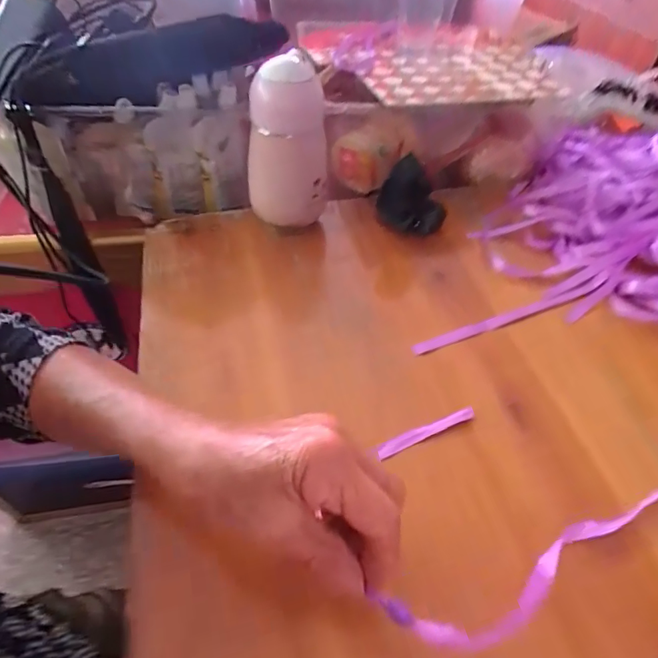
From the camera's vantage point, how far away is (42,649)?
0.996 ft

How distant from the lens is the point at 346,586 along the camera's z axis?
21.8cm

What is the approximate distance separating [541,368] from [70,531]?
1.020 m

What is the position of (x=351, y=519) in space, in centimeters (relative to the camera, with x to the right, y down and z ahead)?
(1.0, 8.3, 20.0)

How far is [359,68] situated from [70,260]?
0.379m

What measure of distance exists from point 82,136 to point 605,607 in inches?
23.14

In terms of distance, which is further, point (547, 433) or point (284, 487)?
point (547, 433)

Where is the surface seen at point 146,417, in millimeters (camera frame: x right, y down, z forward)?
(-93, 45, 234)

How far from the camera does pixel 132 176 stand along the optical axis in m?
0.505

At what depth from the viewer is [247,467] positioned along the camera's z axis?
0.658 ft

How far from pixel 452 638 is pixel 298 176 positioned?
365mm

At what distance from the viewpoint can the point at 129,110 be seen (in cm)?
44.1

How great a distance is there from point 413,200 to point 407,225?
0.030 meters

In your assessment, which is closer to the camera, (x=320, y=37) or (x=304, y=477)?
(x=304, y=477)

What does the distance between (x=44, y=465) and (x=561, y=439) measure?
849mm

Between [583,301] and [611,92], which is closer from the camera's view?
[583,301]

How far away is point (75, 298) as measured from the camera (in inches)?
21.08

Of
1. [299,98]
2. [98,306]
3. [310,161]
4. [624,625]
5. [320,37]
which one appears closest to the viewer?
[624,625]

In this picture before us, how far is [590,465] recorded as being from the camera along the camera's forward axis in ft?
1.102

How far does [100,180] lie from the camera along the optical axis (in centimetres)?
52.1

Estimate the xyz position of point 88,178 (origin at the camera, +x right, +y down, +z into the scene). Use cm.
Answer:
(-27.5, -17.1, 52.7)

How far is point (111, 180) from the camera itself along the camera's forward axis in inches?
20.38

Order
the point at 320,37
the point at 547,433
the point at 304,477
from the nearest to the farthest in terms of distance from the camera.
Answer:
1. the point at 304,477
2. the point at 547,433
3. the point at 320,37
